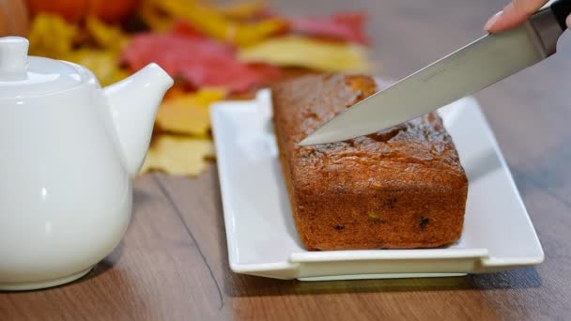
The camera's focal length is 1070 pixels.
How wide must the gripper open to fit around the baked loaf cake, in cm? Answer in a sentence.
From the image, the width of the baked loaf cake is estimated at 9.4 cm.
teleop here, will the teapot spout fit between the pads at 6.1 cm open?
yes
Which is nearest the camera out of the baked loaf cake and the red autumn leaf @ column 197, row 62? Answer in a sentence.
Looking at the baked loaf cake and the red autumn leaf @ column 197, row 62, the camera sits closer to the baked loaf cake.
